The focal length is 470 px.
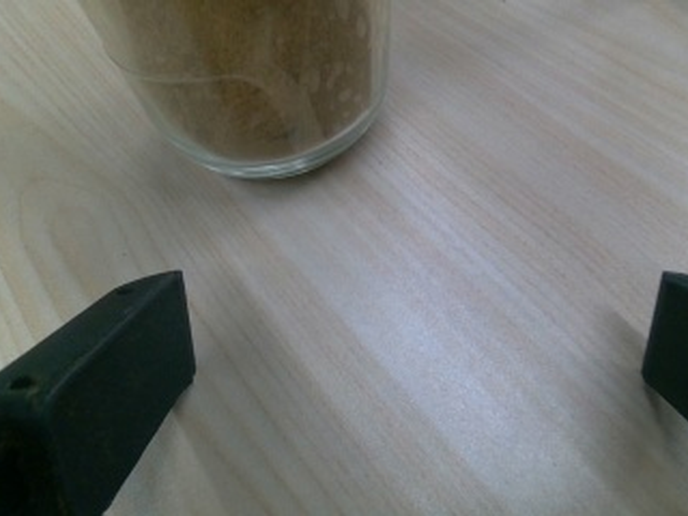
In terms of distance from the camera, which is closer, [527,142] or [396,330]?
[396,330]

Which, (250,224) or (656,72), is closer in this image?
(250,224)

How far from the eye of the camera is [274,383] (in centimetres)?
11.0

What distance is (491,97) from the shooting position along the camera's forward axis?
0.150m

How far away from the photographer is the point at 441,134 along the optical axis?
0.144 m

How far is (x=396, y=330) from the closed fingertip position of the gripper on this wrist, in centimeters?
1.2

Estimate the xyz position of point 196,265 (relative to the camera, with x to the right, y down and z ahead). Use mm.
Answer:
(-39, 2, 127)

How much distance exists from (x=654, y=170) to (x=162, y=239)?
0.473 feet

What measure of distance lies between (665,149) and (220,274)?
0.450ft

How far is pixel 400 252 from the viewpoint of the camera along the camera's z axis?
0.125 meters

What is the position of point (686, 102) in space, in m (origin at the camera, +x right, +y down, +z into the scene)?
(0.113, -0.051, 0.145)

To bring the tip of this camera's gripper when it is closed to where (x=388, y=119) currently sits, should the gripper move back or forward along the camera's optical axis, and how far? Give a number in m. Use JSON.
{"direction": "forward", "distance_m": 0.037}

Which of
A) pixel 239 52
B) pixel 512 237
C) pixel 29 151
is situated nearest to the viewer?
pixel 239 52

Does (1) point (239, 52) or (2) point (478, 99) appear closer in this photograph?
(1) point (239, 52)

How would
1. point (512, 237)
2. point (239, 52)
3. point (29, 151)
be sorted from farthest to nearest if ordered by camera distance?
point (29, 151), point (512, 237), point (239, 52)

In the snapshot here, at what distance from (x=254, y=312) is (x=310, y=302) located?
1.4 centimetres

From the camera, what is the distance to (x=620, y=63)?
15.5cm

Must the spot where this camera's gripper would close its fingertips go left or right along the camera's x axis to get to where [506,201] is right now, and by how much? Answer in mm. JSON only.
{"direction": "right", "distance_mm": 30}

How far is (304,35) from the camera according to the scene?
98 millimetres

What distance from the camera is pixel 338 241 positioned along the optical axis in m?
0.128

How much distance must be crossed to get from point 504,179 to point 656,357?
68 millimetres

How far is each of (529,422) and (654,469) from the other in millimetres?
28

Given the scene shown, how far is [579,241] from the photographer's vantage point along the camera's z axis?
0.405 feet

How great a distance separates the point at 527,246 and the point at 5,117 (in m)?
0.168

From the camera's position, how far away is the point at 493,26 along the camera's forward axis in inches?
6.58

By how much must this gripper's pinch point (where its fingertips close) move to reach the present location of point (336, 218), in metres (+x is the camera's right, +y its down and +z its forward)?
(-0.018, -0.018, 0.020)

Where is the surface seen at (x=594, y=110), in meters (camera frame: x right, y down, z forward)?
(0.081, -0.048, 0.146)
